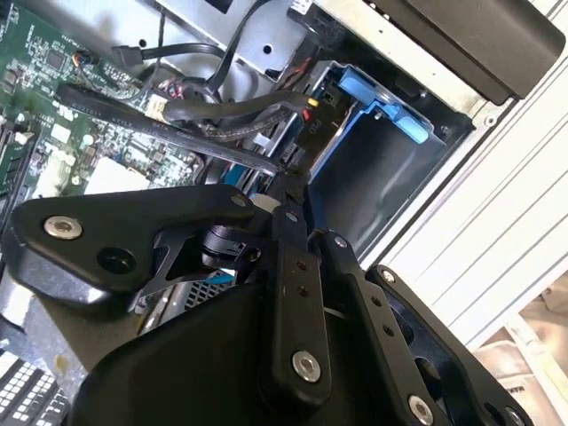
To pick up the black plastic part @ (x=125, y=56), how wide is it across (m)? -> approx. 0.019 meters
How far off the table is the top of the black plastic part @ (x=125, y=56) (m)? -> approx. 0.045 meters
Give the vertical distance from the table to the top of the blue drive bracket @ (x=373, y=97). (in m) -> approx. 0.157 meters
